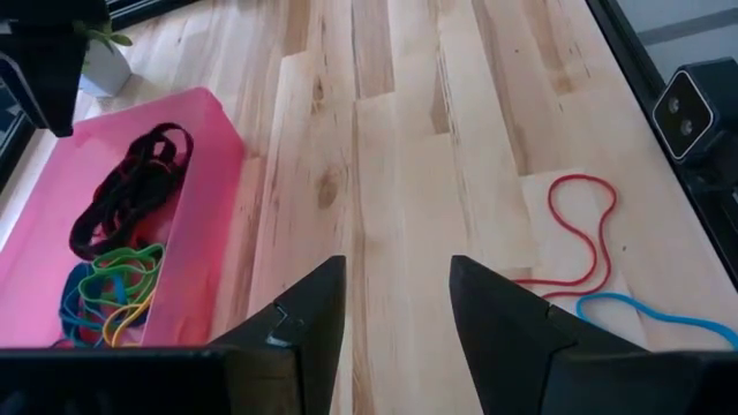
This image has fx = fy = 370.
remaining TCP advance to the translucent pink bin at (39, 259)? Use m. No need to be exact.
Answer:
0.22 meters.
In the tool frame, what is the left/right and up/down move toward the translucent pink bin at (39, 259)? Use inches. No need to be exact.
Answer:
Left by 13 inches, down by 4 inches.
